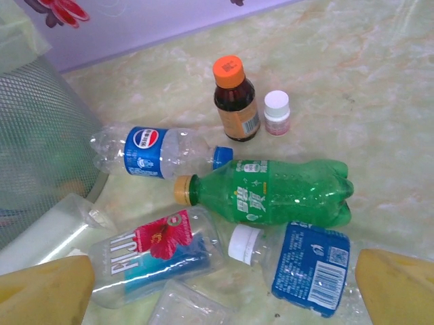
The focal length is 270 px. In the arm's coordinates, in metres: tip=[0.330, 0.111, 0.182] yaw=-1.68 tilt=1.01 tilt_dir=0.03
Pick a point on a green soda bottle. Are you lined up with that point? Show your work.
Green soda bottle: pixel (285, 193)
Going straight down, the gripper lands at: (266, 302)
Error right in the picture ≈ 0.029 m
Error up in the picture ≈ 0.077 m
Picture right, in the arm's axes = (cos(yaw), sin(yaw)) = (cos(-1.68), sin(-1.68)) = (-0.109, -0.994)
Picture up, in the arm's axes = (-sin(yaw), cos(yaw)) = (0.994, -0.109)
Move = error right × picture right + error up × picture up = 0.029 × (-0.109, -0.994) + 0.077 × (0.994, -0.109) = (0.073, -0.037) m
New position = tip + move = (0.330, 0.111) + (0.073, -0.037) = (0.403, 0.074) m
Length of the move = √(0.073² + (-0.037)²) = 0.082 m
Lined up (within 0.02 m)? 0.082 ≥ 0.02, so no
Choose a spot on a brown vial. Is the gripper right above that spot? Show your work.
Brown vial: pixel (234, 101)
Going straight down, the gripper lands at: (266, 302)
Error right in the picture ≈ -0.006 m
Error up in the picture ≈ 0.173 m
Picture right, in the arm's axes = (cos(yaw), sin(yaw)) = (cos(-1.68), sin(-1.68)) = (-0.109, -0.994)
Picture up, in the arm's axes = (-sin(yaw), cos(yaw)) = (0.994, -0.109)
Move = error right × picture right + error up × picture up = -0.006 × (-0.109, -0.994) + 0.173 × (0.994, -0.109) = (0.173, -0.013) m
New position = tip + move = (0.330, 0.111) + (0.173, -0.013) = (0.503, 0.098) m
Length of the move = √(0.173² + (-0.013)²) = 0.173 m
Lined up (within 0.02 m)? 0.173 ≥ 0.02, so no
